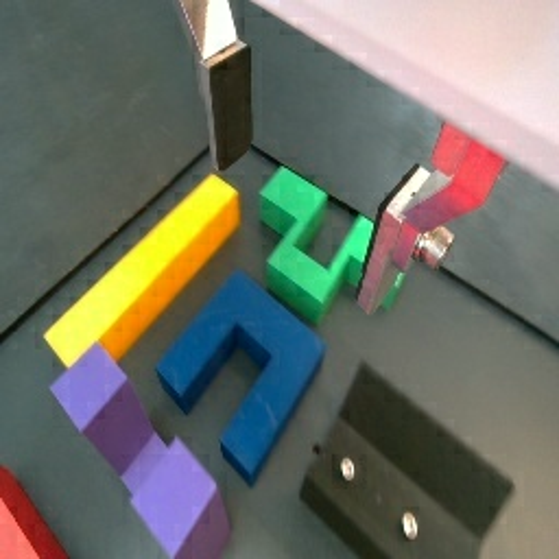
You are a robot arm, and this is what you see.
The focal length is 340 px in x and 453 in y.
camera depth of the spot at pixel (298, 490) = 26.0 cm
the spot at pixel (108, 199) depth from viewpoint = 36.6 cm
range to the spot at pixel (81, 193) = 34.9 cm
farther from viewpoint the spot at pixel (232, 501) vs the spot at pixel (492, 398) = the spot at pixel (492, 398)
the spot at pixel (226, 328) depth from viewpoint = 28.9 cm
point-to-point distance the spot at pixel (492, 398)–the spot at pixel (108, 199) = 40.4 cm
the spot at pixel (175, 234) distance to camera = 32.9 cm
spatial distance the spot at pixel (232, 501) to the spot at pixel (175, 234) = 18.5 cm
